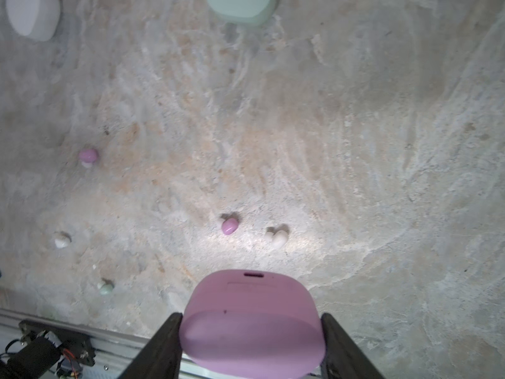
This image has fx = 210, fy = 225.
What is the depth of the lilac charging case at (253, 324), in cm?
8.0
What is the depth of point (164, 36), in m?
0.217
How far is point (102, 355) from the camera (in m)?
0.425
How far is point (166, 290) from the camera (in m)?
0.324
